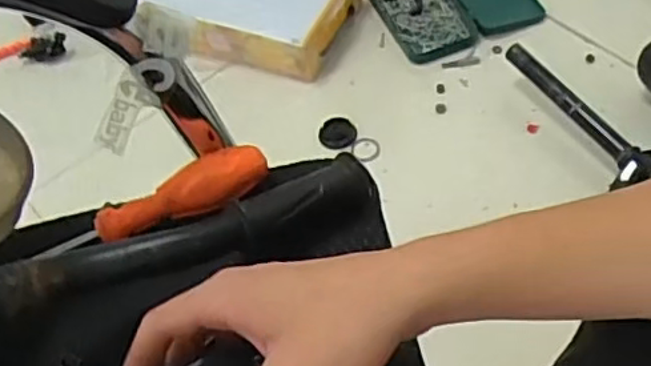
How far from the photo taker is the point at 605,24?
4.508 feet

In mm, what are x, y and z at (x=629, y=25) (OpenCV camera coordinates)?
(572, -296, 1378)

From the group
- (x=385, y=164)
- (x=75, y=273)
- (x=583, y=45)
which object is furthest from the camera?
(x=583, y=45)

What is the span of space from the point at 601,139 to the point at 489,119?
170 millimetres

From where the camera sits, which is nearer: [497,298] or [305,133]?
[497,298]

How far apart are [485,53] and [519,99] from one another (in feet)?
0.347

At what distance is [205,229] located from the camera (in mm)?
400

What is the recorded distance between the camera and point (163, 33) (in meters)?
0.404

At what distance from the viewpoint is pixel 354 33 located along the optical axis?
1189mm

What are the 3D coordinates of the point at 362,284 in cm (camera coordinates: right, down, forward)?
(1.6, 4.3, 31.2)

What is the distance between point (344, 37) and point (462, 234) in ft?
2.920

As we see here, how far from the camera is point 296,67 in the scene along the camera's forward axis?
1174 millimetres

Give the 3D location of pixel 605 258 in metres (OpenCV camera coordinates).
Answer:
(0.115, 0.031, 0.298)

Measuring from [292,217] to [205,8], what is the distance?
86.2 cm

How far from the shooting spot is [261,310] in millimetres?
321

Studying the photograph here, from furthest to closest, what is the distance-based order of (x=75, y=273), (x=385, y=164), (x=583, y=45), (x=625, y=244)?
(x=583, y=45), (x=385, y=164), (x=75, y=273), (x=625, y=244)

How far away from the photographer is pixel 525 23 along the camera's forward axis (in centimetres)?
118.5

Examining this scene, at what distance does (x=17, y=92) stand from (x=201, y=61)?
278 millimetres

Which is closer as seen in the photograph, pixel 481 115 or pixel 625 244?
pixel 625 244

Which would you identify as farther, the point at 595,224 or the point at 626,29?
the point at 626,29

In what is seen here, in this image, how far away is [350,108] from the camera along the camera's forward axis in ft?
3.677

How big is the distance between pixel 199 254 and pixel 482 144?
28.88 inches

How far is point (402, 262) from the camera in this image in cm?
31.5
